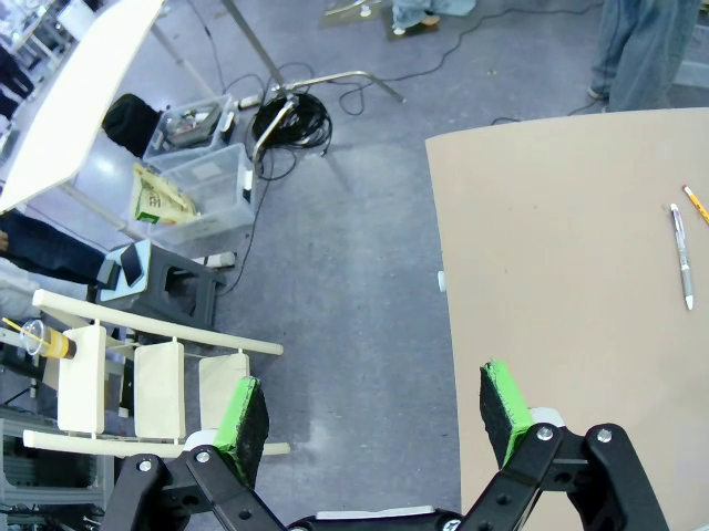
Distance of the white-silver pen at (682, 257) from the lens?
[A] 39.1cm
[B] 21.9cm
A
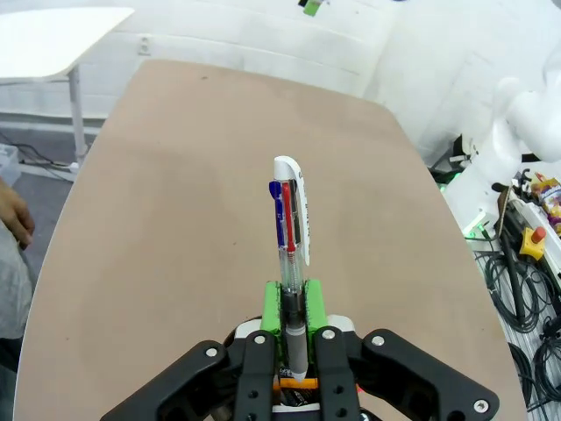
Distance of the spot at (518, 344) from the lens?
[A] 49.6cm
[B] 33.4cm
A
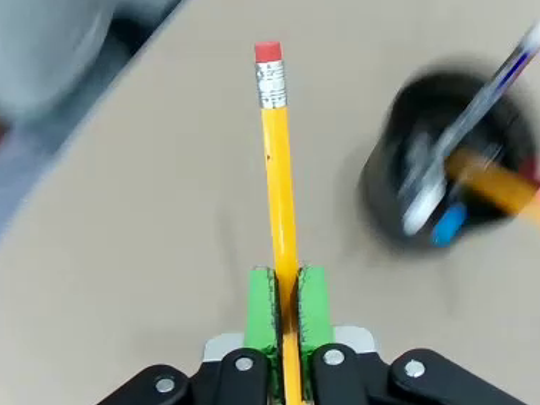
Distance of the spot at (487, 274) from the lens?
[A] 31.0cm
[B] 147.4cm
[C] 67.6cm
A
